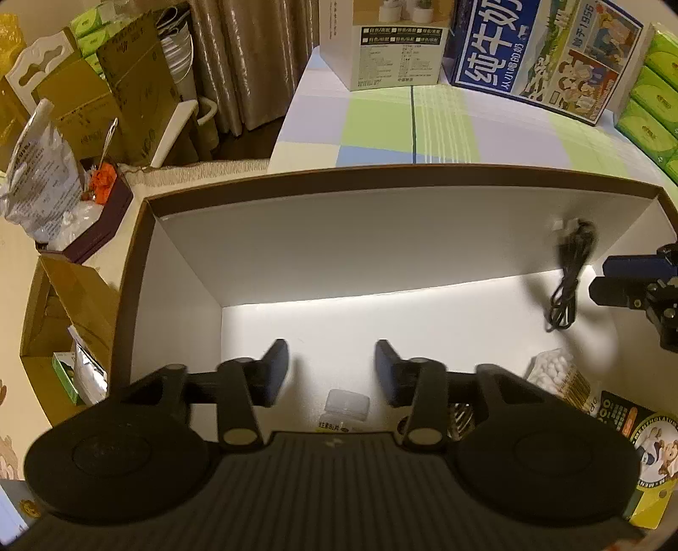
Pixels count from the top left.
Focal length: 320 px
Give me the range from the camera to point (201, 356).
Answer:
around 16.8 centimetres
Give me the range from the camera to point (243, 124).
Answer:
around 144.6 centimetres
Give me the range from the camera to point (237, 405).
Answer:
around 7.2 centimetres
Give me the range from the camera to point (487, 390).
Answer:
around 7.6 centimetres
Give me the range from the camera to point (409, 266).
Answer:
around 19.5 centimetres
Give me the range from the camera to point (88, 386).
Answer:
around 37.0 centimetres
